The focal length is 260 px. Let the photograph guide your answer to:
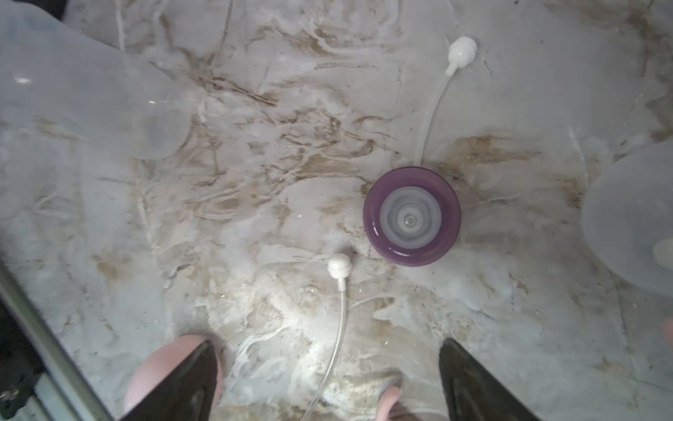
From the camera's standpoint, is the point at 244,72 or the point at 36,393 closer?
the point at 244,72

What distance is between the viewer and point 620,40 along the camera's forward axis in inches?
7.02

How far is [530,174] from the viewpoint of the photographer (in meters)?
0.18

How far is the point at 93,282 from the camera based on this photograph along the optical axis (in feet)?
0.88

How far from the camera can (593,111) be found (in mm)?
179

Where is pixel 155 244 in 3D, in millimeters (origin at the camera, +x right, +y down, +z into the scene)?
(-184, 32, 254)

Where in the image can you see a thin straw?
(342,318)

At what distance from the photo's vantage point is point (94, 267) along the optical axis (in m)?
0.27

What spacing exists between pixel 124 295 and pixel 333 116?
0.27 metres

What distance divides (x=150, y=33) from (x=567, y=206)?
0.42 m

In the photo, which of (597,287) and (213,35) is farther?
(213,35)

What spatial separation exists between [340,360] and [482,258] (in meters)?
0.13

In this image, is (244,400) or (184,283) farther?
(184,283)

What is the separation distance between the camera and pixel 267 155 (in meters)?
0.23

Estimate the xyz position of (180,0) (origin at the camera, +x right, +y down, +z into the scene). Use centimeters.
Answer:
(-17.0, -21.3, 27.1)

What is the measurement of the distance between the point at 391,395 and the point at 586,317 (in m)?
0.14

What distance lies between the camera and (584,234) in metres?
0.17

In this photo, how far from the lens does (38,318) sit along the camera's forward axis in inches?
11.26

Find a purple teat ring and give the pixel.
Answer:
[411,217]
